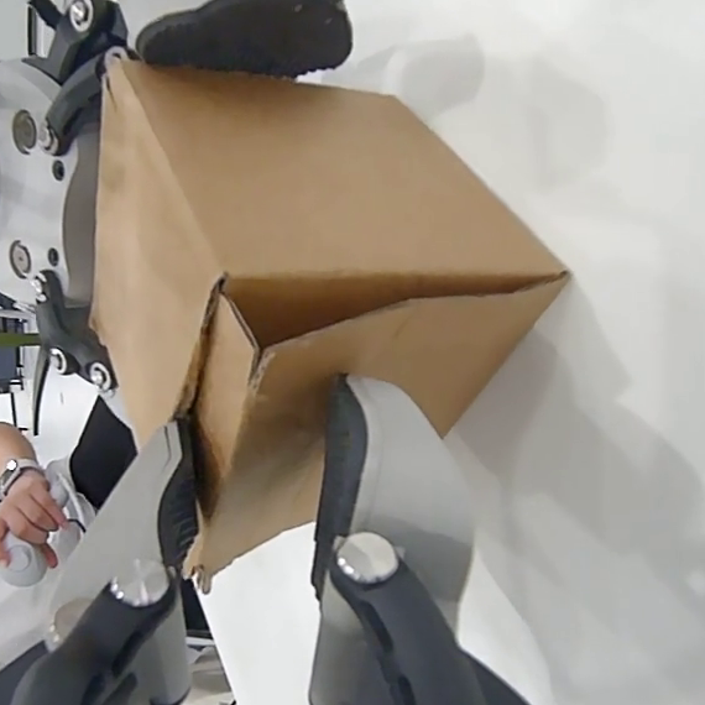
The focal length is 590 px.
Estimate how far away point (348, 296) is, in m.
0.107
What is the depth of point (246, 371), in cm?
10.0
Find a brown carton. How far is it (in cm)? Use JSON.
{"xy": [285, 239], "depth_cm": 10.6}
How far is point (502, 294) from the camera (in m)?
0.121
